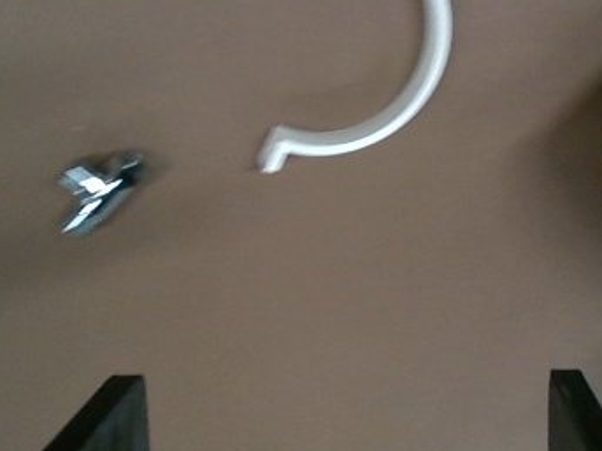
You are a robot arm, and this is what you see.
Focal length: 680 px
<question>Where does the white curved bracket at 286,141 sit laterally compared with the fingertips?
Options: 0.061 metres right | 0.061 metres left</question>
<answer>0.061 metres left</answer>
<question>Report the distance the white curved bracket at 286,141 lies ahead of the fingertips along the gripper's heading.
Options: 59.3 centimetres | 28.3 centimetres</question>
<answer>28.3 centimetres</answer>
